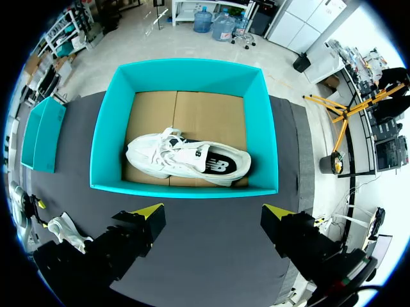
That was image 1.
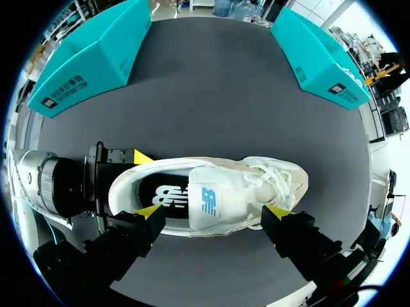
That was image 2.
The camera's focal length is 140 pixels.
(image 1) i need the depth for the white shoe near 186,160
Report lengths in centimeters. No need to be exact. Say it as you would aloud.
Twenty-four centimetres.
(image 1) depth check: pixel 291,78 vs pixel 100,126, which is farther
Pixel 291,78.
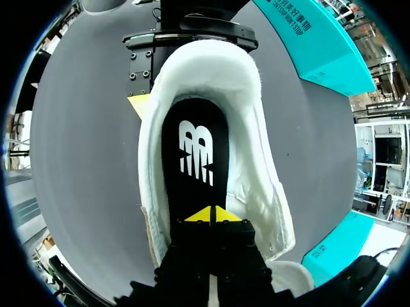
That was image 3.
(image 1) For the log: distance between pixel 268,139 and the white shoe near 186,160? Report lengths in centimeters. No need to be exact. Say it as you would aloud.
Seventeen centimetres.
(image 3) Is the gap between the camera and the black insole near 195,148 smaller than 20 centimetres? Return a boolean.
True
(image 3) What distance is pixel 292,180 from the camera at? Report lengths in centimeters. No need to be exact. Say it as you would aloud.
Nineteen centimetres.
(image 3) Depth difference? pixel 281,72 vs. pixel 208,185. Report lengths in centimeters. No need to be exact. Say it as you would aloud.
Six centimetres.
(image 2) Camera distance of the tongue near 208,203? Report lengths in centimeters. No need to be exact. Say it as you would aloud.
Twelve centimetres.
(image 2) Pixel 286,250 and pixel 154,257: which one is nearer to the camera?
Pixel 286,250.
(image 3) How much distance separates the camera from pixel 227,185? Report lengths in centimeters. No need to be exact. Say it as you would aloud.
Thirteen centimetres.
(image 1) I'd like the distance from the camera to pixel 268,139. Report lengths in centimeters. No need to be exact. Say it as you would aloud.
Twenty-seven centimetres.
